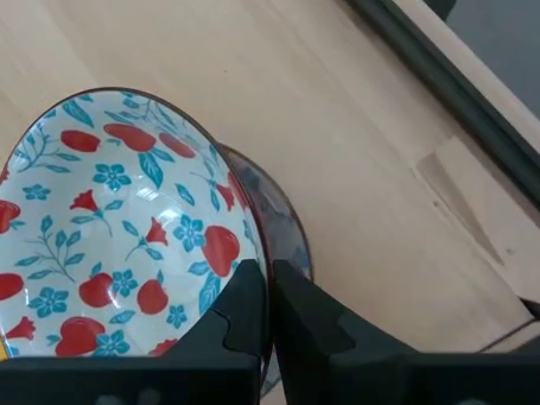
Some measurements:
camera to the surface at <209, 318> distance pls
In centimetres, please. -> 7.0 cm
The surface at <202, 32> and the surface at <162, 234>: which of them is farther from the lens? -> the surface at <202, 32>
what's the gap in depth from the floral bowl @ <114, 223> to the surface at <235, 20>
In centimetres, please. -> 5.3 cm
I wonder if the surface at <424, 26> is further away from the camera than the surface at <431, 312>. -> yes
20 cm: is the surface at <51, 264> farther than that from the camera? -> no
